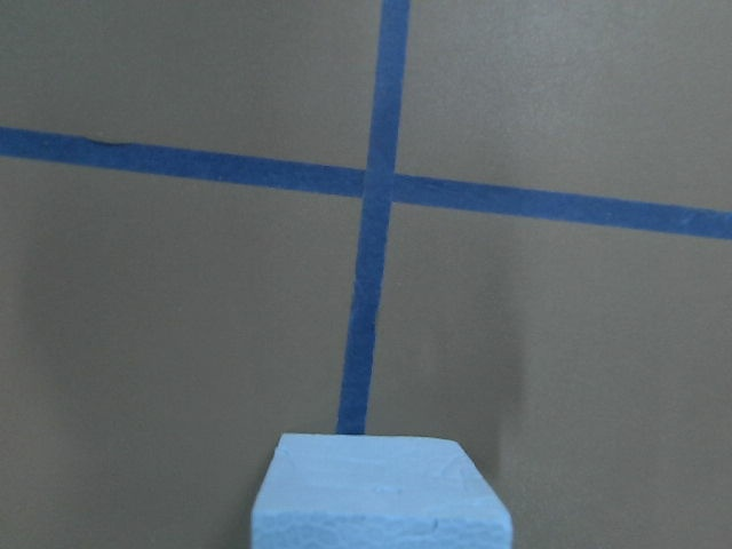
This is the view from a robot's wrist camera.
Q: the depth at the spot at pixel (x=502, y=509)? Reply in plain English.
A: The camera is 124 mm from the spot at pixel (x=502, y=509).
Q: What's the distance to the spot at pixel (x=182, y=471) from the camera position? Reply in plain English.
A: Looks like 181 mm.
Q: What's the straight distance from the spot at pixel (x=30, y=149) over to the spot at pixel (x=502, y=509)? Reply in plain English.
A: The distance is about 187 mm.
Q: Under 380 mm from the camera, the spot at pixel (x=30, y=149)? (yes/no)
A: Yes
Q: depth of the spot at pixel (x=248, y=333)
Reply in plain English.
A: The camera is 182 mm from the spot at pixel (x=248, y=333).
Q: How far does the spot at pixel (x=407, y=405) sit from the spot at pixel (x=182, y=471)? Reply in plain English.
A: It's about 81 mm.
Q: Is the spot at pixel (x=407, y=405) less than 100 mm out from the lens? (yes/no)
A: No
